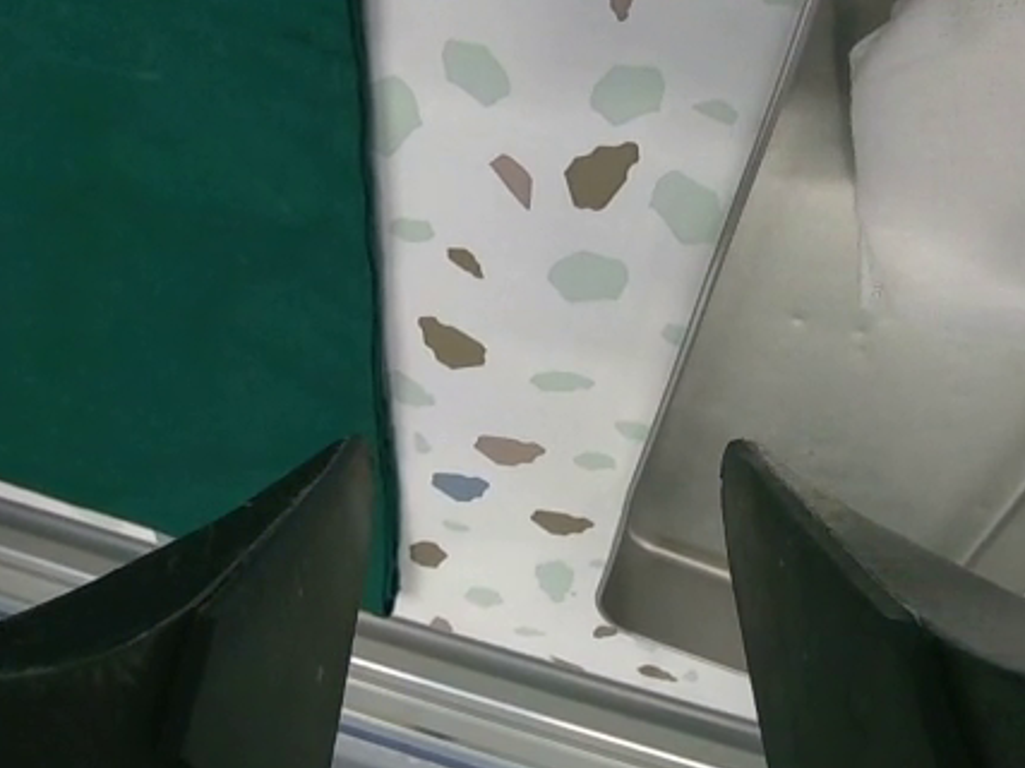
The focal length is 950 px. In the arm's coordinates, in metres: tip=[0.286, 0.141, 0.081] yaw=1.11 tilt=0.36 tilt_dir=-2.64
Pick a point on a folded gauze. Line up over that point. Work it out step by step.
Folded gauze: at (1016, 138)
Going straight down, the gripper lands at: (649, 222)
Gap right in the picture ≈ 0.064 m
Gap up in the picture ≈ 0.036 m
Picture right, in the arm's axes = (cos(yaw), sin(yaw)) = (cos(1.11), sin(1.11)) = (0.445, 0.896)
Picture up, in the arm's axes = (-sin(yaw), cos(yaw)) = (-0.896, 0.445)
Move = gap right * picture right + gap up * picture up = 0.064 * (0.445, 0.896) + 0.036 * (-0.896, 0.445) = (-0.004, 0.073) m
Goal = tip + move = (0.286, 0.141) + (-0.004, 0.073) = (0.282, 0.214) m
Length of the move = sqrt((-0.004)^2 + 0.073^2) = 0.073 m
Lined up already (within 0.02 m)? 0.073 >= 0.02, so no
